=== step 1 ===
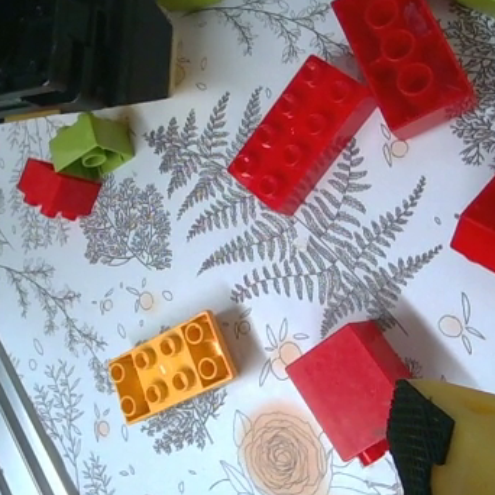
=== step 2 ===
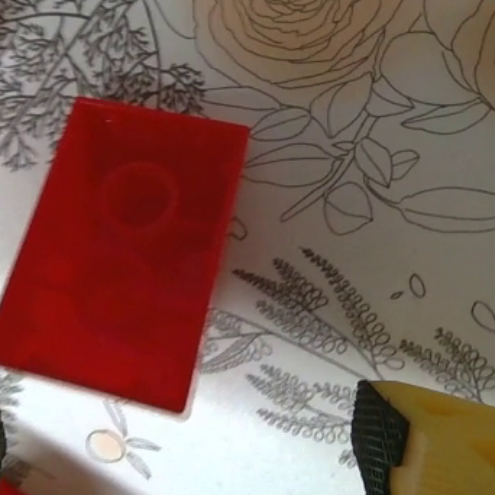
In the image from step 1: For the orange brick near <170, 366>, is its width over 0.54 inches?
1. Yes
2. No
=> 1
